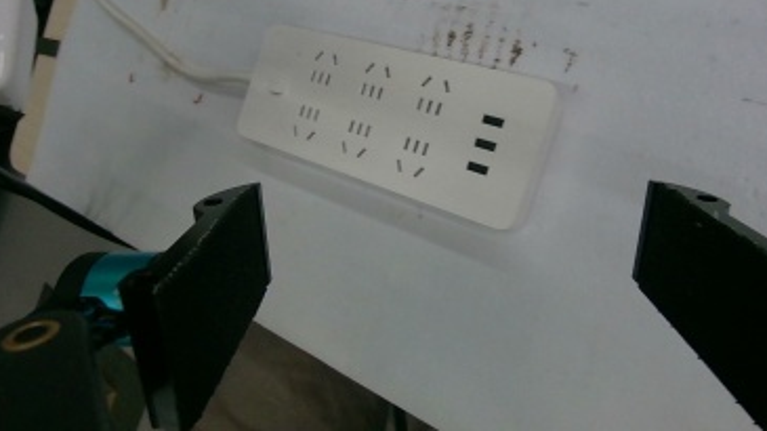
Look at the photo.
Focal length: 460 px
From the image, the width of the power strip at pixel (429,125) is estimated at 8.5 cm.
